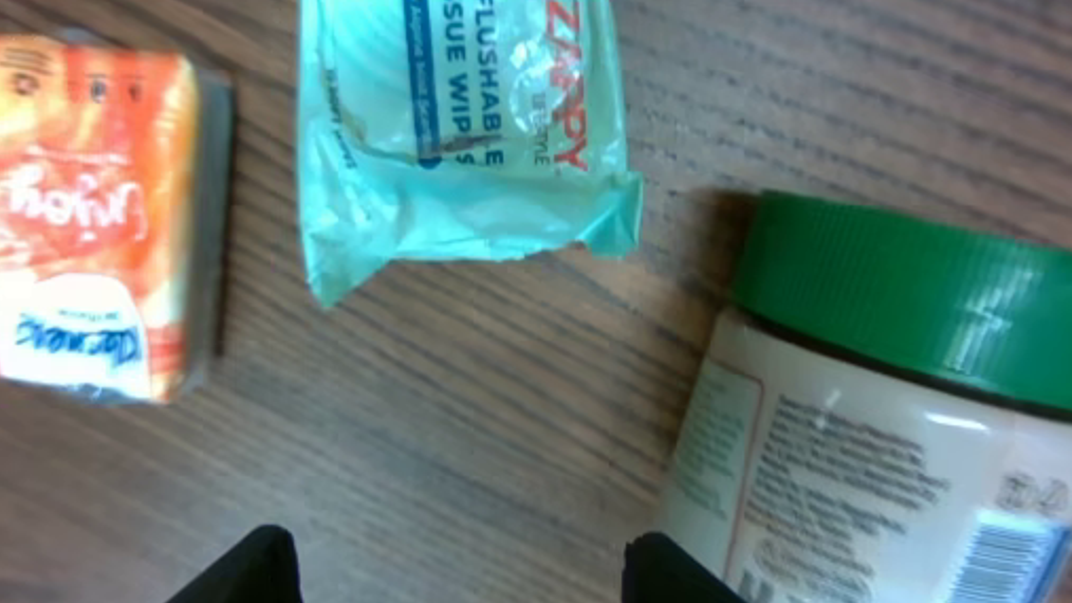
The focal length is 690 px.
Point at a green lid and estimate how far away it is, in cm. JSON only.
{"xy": [1007, 316], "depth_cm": 9.8}
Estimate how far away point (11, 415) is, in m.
0.186
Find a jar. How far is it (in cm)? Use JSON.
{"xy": [922, 371], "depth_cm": 10.4}
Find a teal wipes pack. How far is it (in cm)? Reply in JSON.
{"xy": [461, 144], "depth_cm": 13.6}
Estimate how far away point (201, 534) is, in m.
0.189
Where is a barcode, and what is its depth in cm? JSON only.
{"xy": [1011, 546], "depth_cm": 10.2}
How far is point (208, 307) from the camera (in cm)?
16.5
